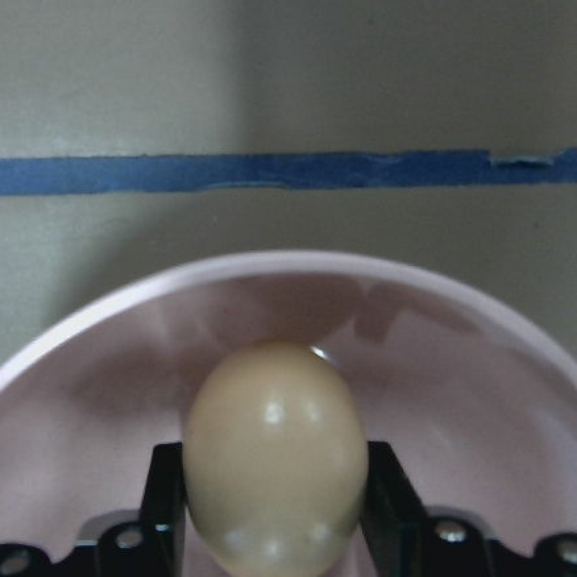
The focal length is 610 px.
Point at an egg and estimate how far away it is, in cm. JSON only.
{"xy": [275, 445], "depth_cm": 13.3}
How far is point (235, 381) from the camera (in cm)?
14.1
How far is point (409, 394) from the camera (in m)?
0.17
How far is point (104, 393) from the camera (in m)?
0.16
